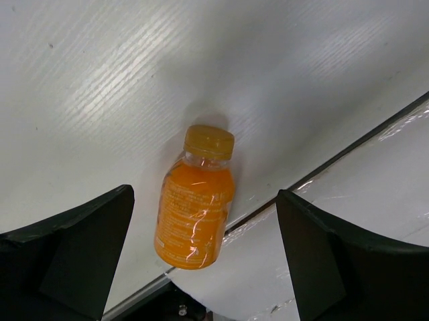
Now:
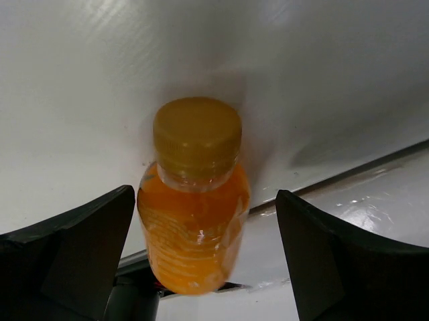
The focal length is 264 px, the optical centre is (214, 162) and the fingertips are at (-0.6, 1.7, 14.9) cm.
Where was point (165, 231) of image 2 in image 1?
[185, 202]
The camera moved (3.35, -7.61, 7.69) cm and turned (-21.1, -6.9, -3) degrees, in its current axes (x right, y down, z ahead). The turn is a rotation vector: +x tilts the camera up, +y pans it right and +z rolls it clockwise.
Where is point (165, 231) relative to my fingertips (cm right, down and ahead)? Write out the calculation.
Same point in image 1: (185, 202)
Lens distortion: small
Without the rotation = (185, 202) rotated by (21.1, 6.9, 3) degrees = (218, 103)
Shift in y = 103 - 231 = -128 px
Pixels from centre = 103 - 162 = -59 px
Depth = (focal length * move down - pixels from centre * move ahead) / shift = (264 * (-7.61) - (-59) * 7.69) / (-128) = (-2009.04 - (-453.71)) / (-128) = -1555.33 / (-128) = 12.2 cm
Right of the camera = (x - centre x) * depth / focal length = (165 - 214) * 12.2 / 264 = -2.3 cm
Down from the camera = (y - centre y) * depth / focal length = (231 - 162) * 12.2 / 264 = 3.2 cm
From the fingertips = (right, down, depth) - fingertips = (-2.3, 3.2, 12.2) - (-0.6, 1.7, 14.9) = (-1.7, 1.5, -2.7) cm
Is that point where the fingertips would close? maybe
